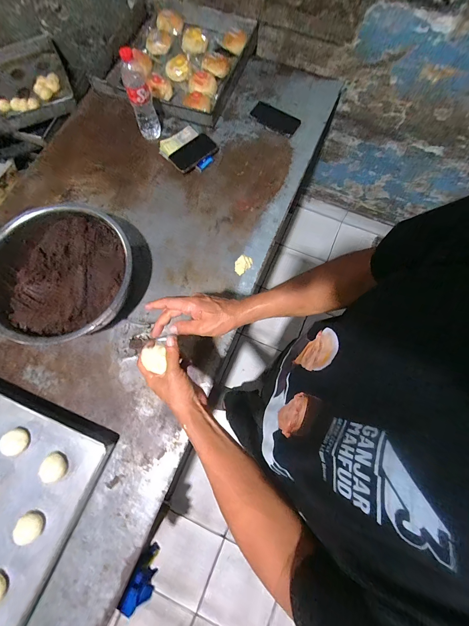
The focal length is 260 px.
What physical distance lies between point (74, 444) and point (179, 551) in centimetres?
92.4

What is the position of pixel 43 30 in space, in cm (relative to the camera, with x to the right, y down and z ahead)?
(-100.1, -147.7, 137.8)

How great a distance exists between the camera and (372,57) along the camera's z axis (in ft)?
2.901

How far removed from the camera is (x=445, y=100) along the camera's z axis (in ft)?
2.985

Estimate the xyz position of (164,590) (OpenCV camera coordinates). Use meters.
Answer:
(-0.298, 1.180, 1.123)

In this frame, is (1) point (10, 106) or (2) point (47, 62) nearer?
(1) point (10, 106)

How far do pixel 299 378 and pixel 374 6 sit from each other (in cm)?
112.5

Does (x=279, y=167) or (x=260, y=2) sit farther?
(x=260, y=2)

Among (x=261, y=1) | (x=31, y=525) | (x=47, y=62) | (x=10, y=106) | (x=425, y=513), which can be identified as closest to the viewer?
(x=425, y=513)

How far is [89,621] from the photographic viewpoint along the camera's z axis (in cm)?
54.2

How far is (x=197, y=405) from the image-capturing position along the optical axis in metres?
0.423

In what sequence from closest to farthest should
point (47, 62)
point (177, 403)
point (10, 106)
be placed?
point (177, 403), point (10, 106), point (47, 62)

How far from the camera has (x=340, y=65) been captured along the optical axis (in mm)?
990

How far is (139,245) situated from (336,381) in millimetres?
659

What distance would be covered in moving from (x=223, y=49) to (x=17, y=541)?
160.8 cm

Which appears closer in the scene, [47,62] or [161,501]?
[161,501]

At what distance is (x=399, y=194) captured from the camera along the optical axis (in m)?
1.276

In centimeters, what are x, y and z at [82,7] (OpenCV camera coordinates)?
(-70.3, -140.8, 121.7)

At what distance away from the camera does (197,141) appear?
33.56 inches

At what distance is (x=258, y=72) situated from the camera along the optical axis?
94.9 cm

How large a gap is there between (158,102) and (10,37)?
1349 mm

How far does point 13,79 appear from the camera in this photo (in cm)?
151.0

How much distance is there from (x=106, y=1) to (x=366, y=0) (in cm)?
109.3
